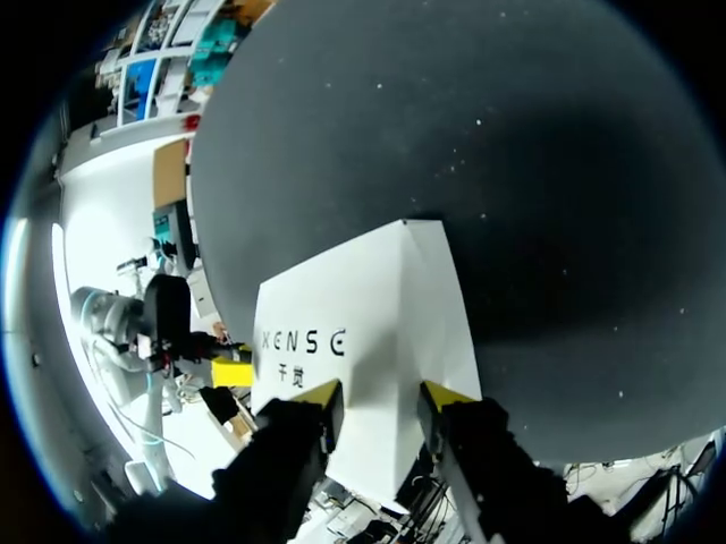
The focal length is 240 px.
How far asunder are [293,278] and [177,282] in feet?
0.532

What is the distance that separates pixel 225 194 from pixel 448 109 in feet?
1.304

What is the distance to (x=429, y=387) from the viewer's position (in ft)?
0.315

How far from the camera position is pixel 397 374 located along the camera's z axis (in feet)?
0.322

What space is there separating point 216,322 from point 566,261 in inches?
121.33

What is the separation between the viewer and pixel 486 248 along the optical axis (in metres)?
0.130

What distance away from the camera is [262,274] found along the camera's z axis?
31.6 centimetres

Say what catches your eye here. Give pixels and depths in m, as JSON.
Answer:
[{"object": "box panel", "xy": [386, 330], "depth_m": 0.106}]

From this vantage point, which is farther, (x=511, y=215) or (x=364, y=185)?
(x=364, y=185)

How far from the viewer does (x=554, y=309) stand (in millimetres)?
114

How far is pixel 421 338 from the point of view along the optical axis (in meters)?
0.112

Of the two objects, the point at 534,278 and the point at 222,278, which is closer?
the point at 534,278

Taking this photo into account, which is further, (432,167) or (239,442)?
(239,442)

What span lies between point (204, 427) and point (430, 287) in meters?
3.457

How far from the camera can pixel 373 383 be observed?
0.104m

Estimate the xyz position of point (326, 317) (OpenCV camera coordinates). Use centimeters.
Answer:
(-3.1, 1.6, 13.6)

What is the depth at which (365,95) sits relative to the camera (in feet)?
0.444

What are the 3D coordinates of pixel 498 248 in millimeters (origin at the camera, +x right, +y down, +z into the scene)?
(70, -25, 126)
